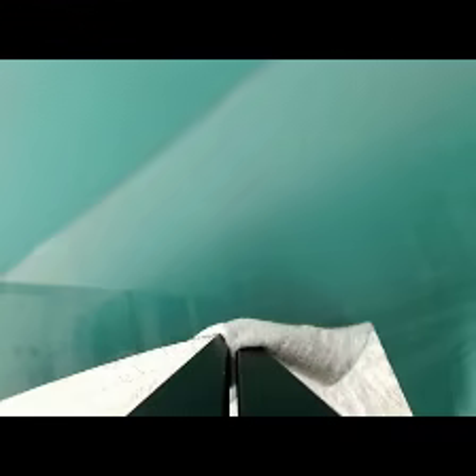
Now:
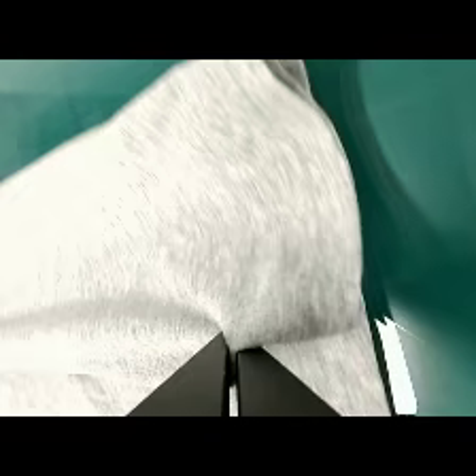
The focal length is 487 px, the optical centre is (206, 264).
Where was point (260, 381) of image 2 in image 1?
on the gripper
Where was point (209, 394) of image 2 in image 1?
on the gripper
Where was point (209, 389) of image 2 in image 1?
on the gripper
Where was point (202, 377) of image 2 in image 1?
on the gripper
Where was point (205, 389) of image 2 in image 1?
on the gripper
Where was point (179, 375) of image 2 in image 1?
on the gripper
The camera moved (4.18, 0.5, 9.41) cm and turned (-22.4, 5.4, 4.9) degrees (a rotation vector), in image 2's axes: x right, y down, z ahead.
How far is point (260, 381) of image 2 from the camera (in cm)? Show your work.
Match in image 1: it moves with the camera, so can't triangulate
Estimated depth ≈ 12.3 cm
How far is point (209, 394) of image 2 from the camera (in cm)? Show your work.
Match in image 1: it moves with the camera, so can't triangulate
Estimated depth ≈ 12.0 cm
